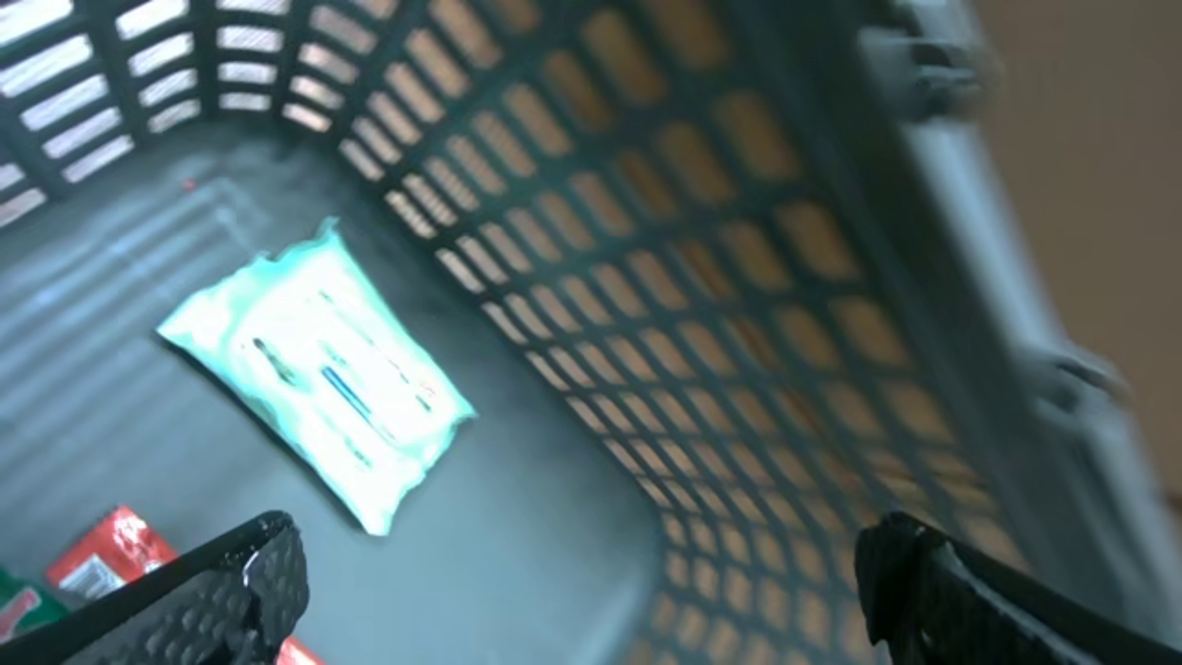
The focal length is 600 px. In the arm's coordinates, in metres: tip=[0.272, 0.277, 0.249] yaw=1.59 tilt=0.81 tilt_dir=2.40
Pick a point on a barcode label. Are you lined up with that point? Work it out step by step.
Barcode label: pixel (93, 580)
Going straight down, the gripper lands at: (317, 443)
Gap right in the image ≈ -0.074 m
Gap up in the image ≈ -0.051 m
Image right, in the arm's axes = (cos(yaw), sin(yaw)) = (cos(1.59), sin(1.59)) = (-0.019, 1.000)
Image up, in the arm's axes = (-sin(yaw), cos(yaw)) = (-1.000, -0.019)
Move = gap right * image right + gap up * image up = -0.074 * (-0.019, 1.000) + (-0.051) * (-1.000, -0.019) = (0.052, -0.073) m
Target = tip + move = (0.272, 0.277) + (0.052, -0.073) = (0.324, 0.204) m
Length of the move = sqrt(0.052^2 + (-0.073)^2) = 0.090 m
Lined up (within 0.02 m)? 0.090 >= 0.02, so no
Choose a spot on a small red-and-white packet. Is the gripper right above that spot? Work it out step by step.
Small red-and-white packet: pixel (120, 551)
Going straight down, the gripper lands at: (317, 443)
Gap right in the image ≈ -0.067 m
Gap up in the image ≈ -0.042 m
Image right, in the arm's axes = (cos(yaw), sin(yaw)) = (cos(1.59), sin(1.59)) = (-0.019, 1.000)
Image up, in the arm's axes = (-sin(yaw), cos(yaw)) = (-1.000, -0.019)
Move = gap right * image right + gap up * image up = -0.067 * (-0.019, 1.000) + (-0.042) * (-1.000, -0.019) = (0.043, -0.066) m
Target = tip + move = (0.272, 0.277) + (0.043, -0.066) = (0.315, 0.211) m
Length of the move = sqrt(0.043^2 + (-0.066)^2) = 0.079 m
Lined up (within 0.02 m)? 0.079 >= 0.02, so no
